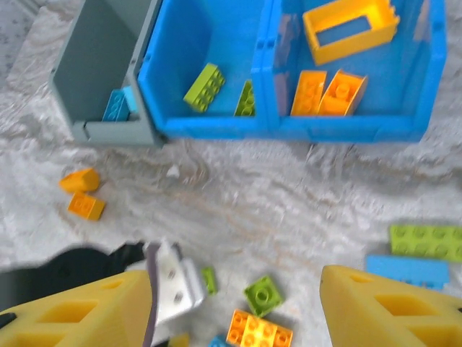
Q1. If the photo were a map with north at the top, would the small green block at <263, 295> be south of the long lime block at <426, 242>?
A1. yes

Q2. If the wrist rolled 180 degrees so the camera is upside down, would the long lime block at <426, 242> show up to the right or left of the small green block at <263, 295>?
A2. left

Q3. To push the small green block at <263, 295> away from the long lime block at <426, 242>, should I put my hand on the left or right side of the small green block at <263, 295>, as seen from the camera?
A3. right

